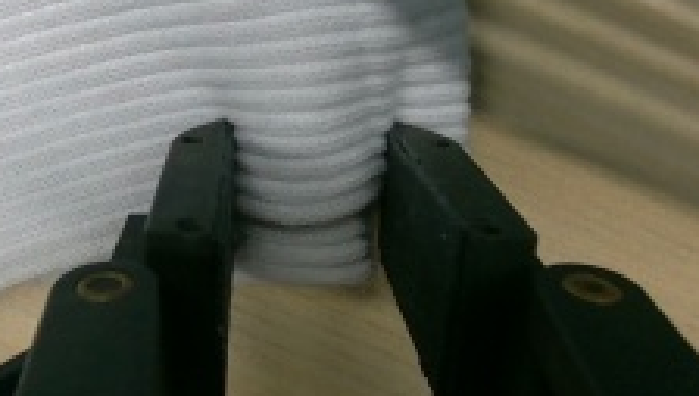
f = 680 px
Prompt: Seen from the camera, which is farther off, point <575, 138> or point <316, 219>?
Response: Of the two, point <575, 138> and point <316, 219>, the farther is point <575, 138>.

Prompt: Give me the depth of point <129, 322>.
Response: Relative to the camera, point <129, 322> sits at a depth of 5.9cm.

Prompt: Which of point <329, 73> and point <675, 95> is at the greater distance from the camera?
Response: Out of point <329, 73> and point <675, 95>, the one further from the camera is point <675, 95>.

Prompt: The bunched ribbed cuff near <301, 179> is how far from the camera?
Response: From the look of it, the bunched ribbed cuff near <301, 179> is 8.8cm from the camera.

